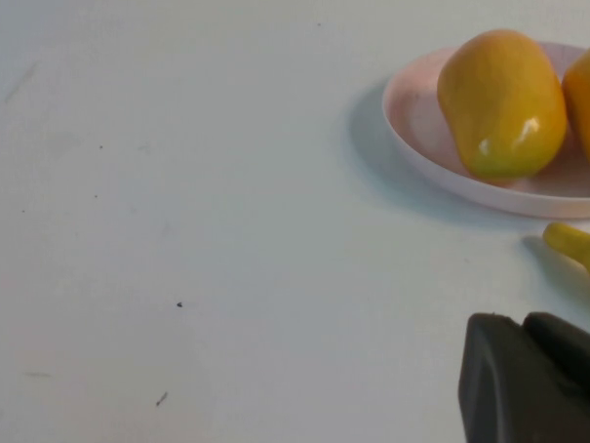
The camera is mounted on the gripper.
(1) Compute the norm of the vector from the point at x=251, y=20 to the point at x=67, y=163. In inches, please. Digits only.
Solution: 9.6
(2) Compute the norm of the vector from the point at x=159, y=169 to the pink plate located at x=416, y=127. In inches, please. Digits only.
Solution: 6.6
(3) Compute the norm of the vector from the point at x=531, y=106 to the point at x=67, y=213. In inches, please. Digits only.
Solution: 10.3
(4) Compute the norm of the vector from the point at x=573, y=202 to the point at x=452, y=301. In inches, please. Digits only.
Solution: 3.5
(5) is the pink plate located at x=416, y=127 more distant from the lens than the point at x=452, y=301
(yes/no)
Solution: yes
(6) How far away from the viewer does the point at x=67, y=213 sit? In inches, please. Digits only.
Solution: 13.3
